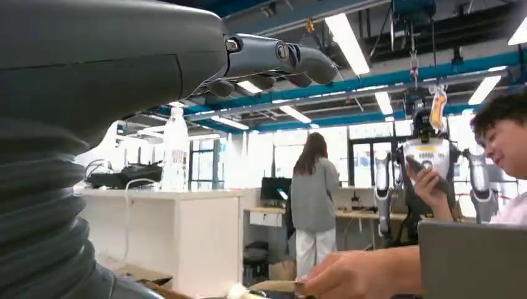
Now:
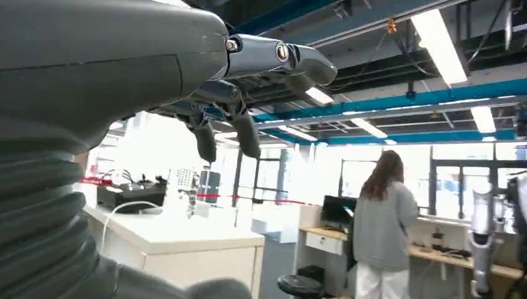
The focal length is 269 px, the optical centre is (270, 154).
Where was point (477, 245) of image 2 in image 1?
[380, 197]
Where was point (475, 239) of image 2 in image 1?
[379, 194]
